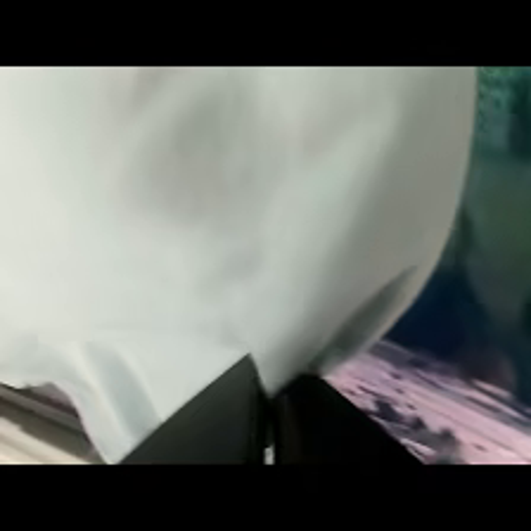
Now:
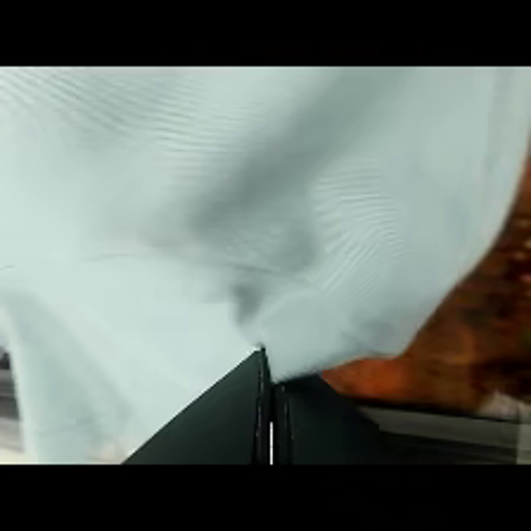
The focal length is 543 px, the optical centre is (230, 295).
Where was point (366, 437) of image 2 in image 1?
on the gripper
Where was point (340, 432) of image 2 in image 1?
on the gripper
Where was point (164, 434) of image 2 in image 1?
on the gripper
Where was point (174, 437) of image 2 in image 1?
on the gripper
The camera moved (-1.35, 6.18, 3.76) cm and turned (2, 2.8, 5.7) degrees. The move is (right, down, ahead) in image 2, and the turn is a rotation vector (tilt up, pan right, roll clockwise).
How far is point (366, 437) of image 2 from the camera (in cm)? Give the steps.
Match in image 1: it moves with the camera, so can't triangulate
Depth ≈ 11.3 cm
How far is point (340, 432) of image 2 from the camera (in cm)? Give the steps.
Match in image 1: it moves with the camera, so can't triangulate
Depth ≈ 11.5 cm
